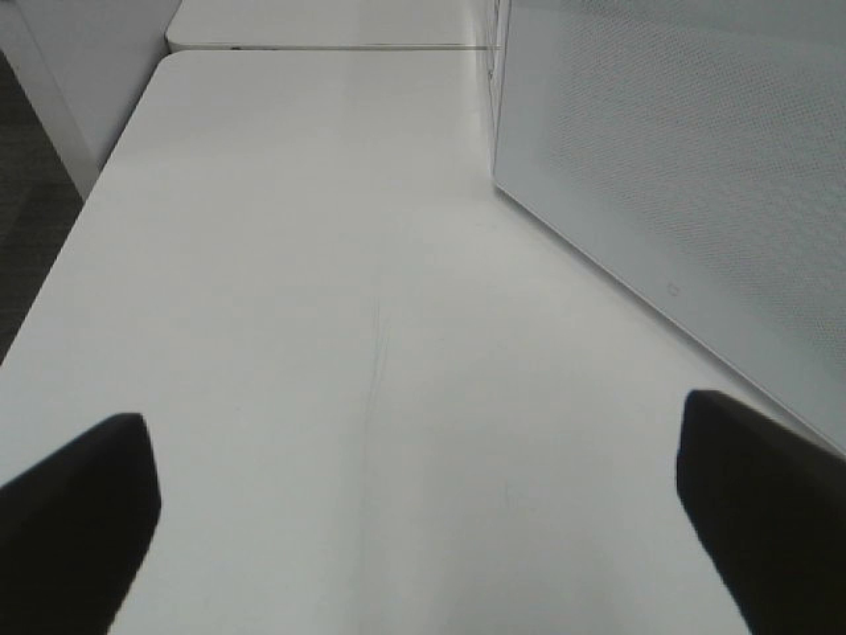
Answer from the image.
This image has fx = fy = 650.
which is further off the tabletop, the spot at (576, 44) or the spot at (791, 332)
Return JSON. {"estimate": "spot at (576, 44)"}
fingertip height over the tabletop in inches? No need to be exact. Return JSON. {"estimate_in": 10}
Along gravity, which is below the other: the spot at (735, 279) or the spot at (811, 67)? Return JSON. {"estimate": "spot at (735, 279)"}
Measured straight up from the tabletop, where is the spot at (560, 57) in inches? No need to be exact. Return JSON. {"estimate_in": 6}
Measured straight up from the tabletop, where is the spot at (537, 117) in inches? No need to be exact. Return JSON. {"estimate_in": 4}
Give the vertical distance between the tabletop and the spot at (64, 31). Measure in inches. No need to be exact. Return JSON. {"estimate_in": 4}
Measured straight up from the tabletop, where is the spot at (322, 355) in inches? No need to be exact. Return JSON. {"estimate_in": 0}
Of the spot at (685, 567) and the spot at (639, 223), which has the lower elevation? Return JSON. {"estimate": "spot at (685, 567)"}
